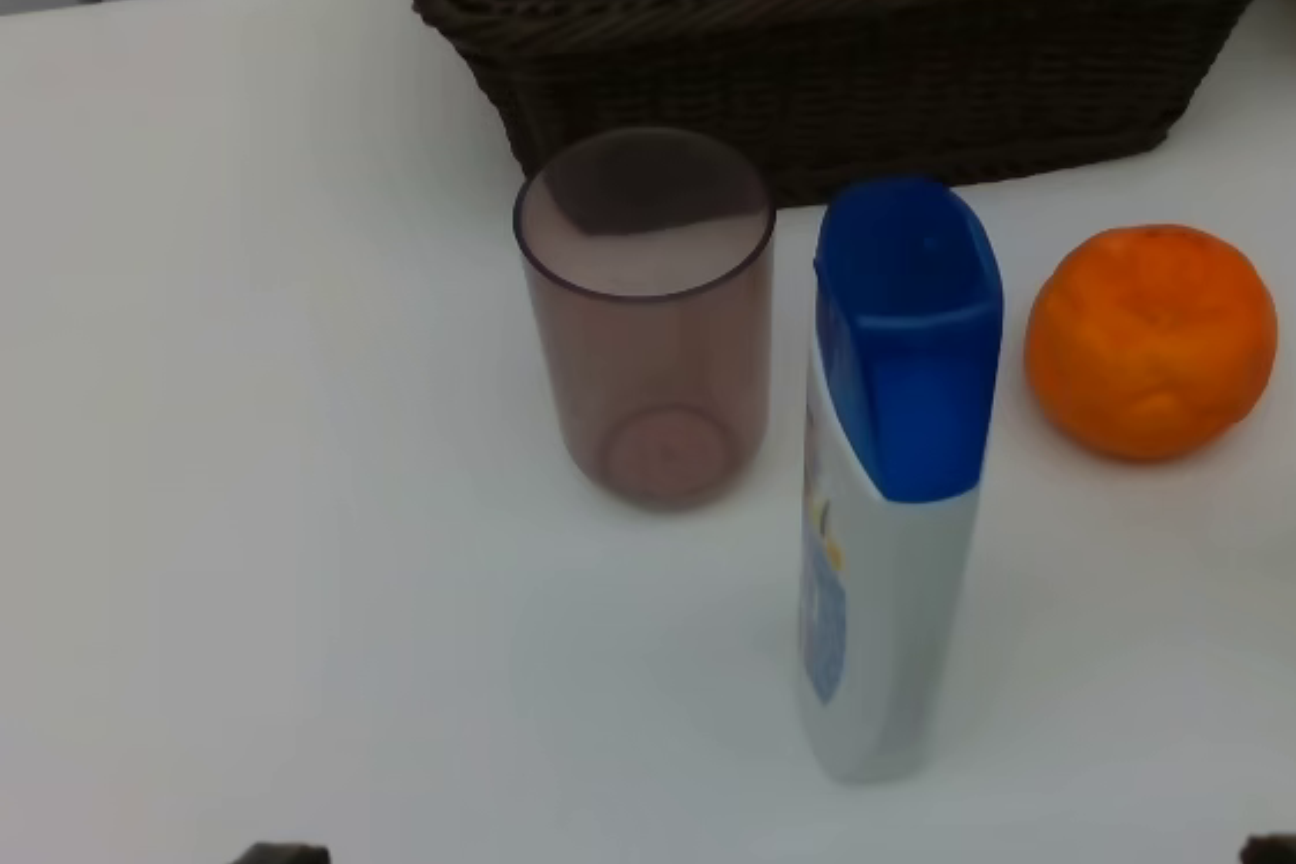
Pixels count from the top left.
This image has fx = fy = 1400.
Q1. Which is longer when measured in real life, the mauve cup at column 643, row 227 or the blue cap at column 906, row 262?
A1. The mauve cup

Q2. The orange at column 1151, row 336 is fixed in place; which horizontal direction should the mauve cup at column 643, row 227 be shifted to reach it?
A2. Right

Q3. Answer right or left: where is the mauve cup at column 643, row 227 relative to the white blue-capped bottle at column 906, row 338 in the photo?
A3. Left

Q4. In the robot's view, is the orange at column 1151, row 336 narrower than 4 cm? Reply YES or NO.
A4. NO

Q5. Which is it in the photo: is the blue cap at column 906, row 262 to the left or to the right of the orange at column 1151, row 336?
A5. Left

